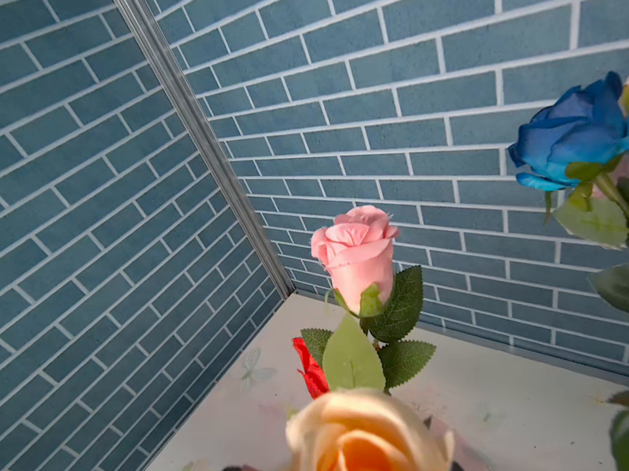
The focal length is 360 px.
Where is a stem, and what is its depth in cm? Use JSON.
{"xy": [603, 182], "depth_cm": 20.8}
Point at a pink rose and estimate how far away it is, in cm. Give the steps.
Location: (352, 246)
Edges: (338, 216), (390, 293)
Apparent size = √((390 - 338)² + (293 - 216)²) = 93 px
True size ≈ 5.3 cm
Depth = focal length · true size / apparent size = 360 · 5.3 / 93 = 20.5 cm
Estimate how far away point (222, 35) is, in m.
0.55
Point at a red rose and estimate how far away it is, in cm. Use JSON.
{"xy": [313, 373], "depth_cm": 26.1}
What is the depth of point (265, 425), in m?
0.67
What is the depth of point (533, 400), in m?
0.54
